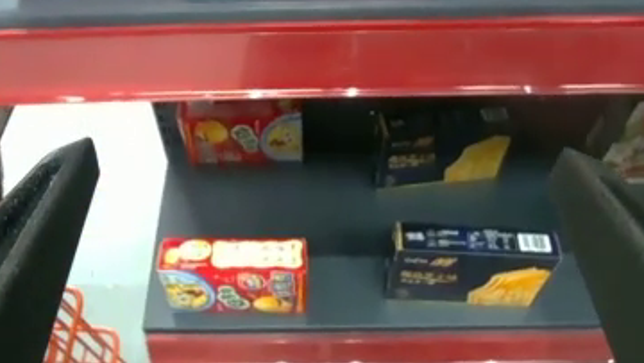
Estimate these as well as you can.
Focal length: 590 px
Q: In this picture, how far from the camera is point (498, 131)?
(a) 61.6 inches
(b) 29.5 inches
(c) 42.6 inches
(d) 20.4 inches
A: (b) 29.5 inches
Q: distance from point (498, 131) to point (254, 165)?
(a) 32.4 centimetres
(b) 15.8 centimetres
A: (a) 32.4 centimetres
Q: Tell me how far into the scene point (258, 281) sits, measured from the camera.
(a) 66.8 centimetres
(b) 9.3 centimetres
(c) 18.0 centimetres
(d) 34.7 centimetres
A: (a) 66.8 centimetres
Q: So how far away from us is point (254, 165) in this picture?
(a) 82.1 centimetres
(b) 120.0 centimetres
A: (a) 82.1 centimetres
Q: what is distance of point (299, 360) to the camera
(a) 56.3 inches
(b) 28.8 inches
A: (b) 28.8 inches
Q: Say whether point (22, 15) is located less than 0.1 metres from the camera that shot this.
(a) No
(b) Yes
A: (a) No
